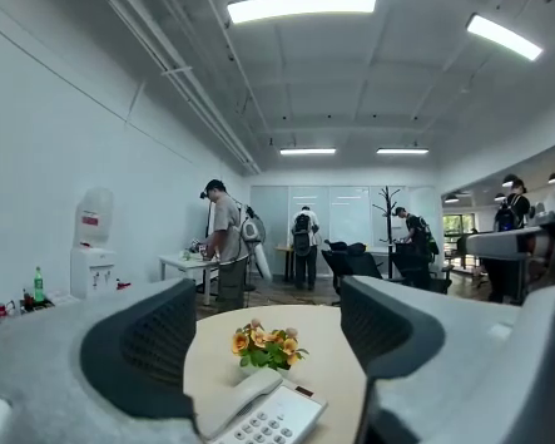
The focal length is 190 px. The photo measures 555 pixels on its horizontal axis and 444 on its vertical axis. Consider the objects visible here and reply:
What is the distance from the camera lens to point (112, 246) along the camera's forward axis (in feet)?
5.033

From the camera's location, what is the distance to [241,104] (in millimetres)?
3284

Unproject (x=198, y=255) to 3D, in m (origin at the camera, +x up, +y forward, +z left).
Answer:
(-0.423, 2.223, 0.952)

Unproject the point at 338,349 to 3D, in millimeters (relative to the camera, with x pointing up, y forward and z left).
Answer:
(-455, 612, -214)

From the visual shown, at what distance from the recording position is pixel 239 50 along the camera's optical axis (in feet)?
6.963

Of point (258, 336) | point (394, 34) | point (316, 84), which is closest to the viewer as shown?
point (258, 336)

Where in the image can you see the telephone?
(262, 428)

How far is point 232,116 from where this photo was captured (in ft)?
11.841

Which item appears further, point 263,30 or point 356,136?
point 356,136

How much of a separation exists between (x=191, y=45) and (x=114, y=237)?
106.96 inches

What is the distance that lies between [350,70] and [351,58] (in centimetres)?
22.3

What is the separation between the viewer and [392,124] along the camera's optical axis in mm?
3692

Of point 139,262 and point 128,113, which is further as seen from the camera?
point 139,262

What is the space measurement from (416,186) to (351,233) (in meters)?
2.379

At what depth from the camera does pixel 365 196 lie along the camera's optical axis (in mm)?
4846

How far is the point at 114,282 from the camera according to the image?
1.346m

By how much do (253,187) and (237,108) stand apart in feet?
8.283

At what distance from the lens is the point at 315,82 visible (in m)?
2.818
